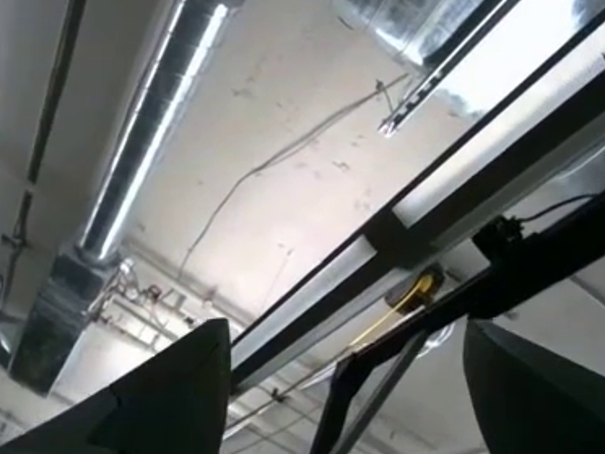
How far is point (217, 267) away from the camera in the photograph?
2.743m

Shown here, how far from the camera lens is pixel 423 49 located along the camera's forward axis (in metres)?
1.622

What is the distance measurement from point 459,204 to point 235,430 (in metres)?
2.702

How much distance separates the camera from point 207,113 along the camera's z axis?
2178mm

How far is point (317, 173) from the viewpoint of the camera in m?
2.178

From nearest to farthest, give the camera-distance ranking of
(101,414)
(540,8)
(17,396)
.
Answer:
(101,414)
(540,8)
(17,396)

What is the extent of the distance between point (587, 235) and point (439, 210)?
656 millimetres

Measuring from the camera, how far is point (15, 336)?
12.814ft

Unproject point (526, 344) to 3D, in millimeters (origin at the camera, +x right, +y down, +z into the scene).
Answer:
(39, 20, 91)

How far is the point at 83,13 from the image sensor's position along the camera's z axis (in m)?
2.168

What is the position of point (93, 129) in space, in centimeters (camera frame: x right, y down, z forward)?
(-100.1, -46.6, 253.8)

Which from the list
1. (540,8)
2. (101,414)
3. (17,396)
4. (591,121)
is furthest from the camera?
(17,396)

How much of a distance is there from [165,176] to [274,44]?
890mm

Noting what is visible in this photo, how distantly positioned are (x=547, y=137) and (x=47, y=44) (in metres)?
2.119

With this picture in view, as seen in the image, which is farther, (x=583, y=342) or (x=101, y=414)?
(x=583, y=342)

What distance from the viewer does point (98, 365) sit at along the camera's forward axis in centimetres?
370.6

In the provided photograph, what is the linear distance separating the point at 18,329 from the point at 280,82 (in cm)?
310.7

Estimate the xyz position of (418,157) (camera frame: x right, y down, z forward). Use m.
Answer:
(0.436, -0.261, 1.993)

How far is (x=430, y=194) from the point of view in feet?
4.301

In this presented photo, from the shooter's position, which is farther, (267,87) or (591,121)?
(267,87)

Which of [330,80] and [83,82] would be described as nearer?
[330,80]

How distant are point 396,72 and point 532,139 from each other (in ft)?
2.696

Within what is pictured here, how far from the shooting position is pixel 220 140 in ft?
7.344
